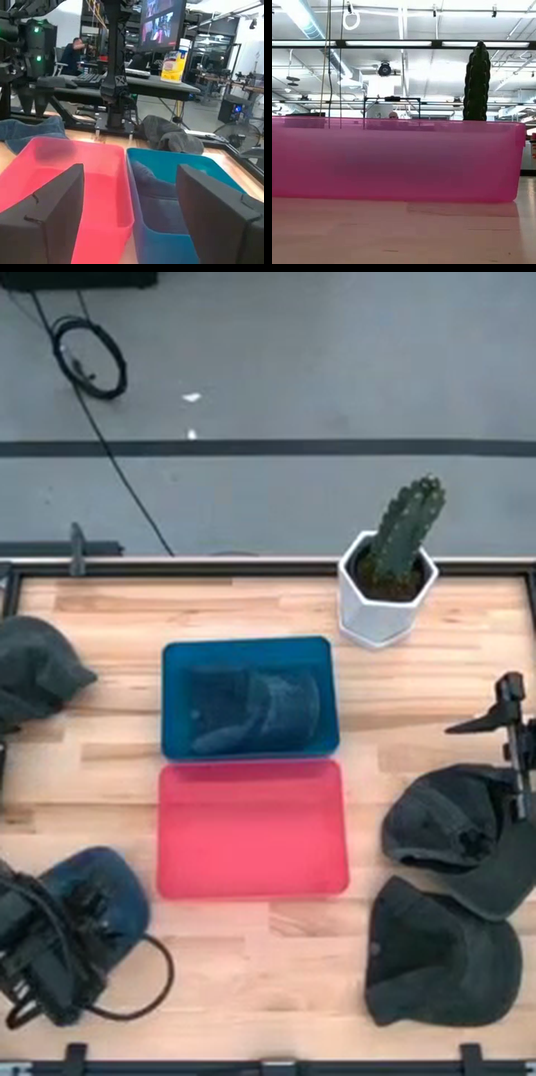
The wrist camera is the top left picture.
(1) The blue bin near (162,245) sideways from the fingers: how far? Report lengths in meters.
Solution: Right by 0.048 meters.
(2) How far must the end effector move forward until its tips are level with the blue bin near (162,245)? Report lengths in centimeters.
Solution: 11.1 centimeters.
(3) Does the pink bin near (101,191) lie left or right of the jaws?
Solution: Left.
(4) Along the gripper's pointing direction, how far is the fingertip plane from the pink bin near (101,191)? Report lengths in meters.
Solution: 0.293 meters.
